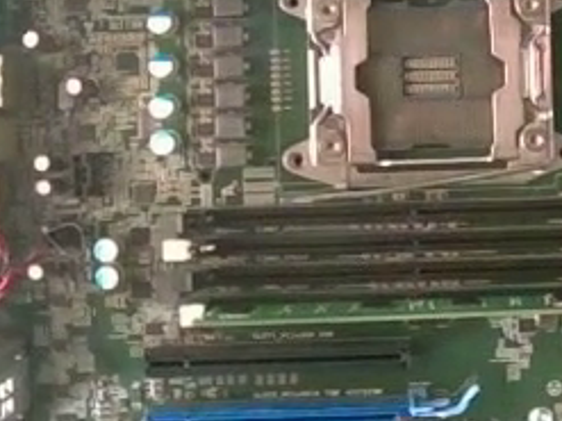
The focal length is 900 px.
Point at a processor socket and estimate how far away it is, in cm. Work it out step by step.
Position in the image: (426, 62)
Edge pixels: (309, 81), (552, 71)
Apparent size = sqrt((552 - 309)^2 + (81 - 71)^2) = 243 px
True size: about 8.5 cm
Distance = focal length * true size / apparent size = 900 * 8.5 / 243 = 31.5 cm
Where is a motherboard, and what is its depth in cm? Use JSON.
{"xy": [372, 89], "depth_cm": 31.6}
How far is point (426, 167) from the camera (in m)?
0.315
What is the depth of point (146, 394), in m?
0.317
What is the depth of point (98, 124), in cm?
31.8
